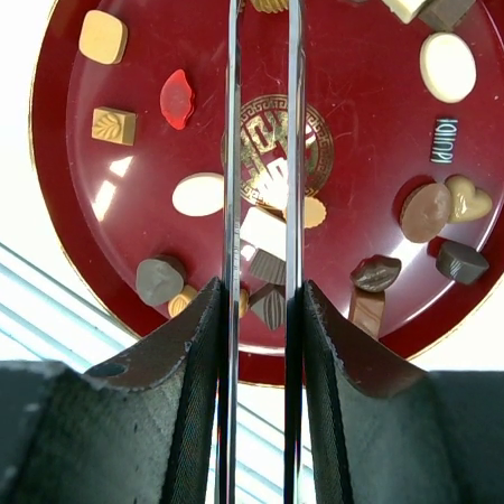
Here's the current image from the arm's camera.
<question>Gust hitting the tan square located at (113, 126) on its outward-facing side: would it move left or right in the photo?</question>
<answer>right</answer>
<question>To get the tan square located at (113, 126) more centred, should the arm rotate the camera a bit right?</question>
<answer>no</answer>
